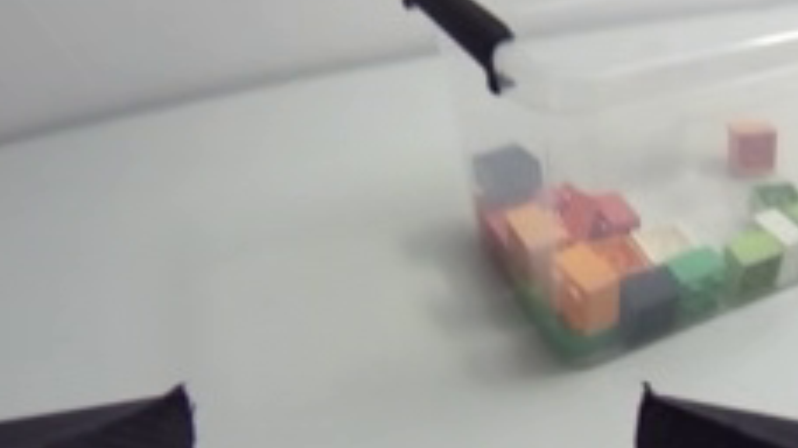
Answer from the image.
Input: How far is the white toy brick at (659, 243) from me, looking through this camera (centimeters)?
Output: Somewhere near 36.6 cm.
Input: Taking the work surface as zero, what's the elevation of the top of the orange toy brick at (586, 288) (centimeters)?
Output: Its top is 7.5 cm up.
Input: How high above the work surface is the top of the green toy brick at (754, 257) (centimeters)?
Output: Its top is 5.2 cm up.
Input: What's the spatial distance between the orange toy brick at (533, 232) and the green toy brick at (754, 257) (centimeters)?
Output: I'd say 12.7 cm.
